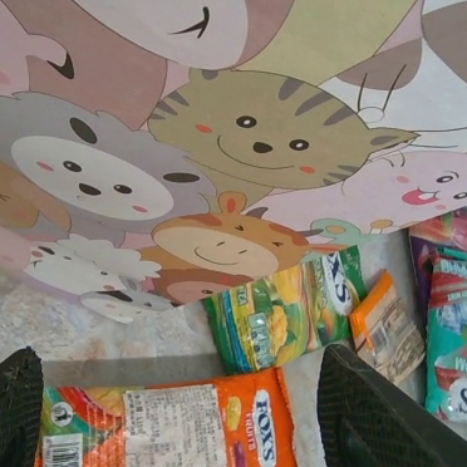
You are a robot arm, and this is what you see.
compared to the orange packet at (207, 440), the green packet at (285, 314) is more to the right in this shot.
Looking at the image, the orange packet at (207, 440) is positioned relative to the green packet at (285, 314) in this vertical direction: down.
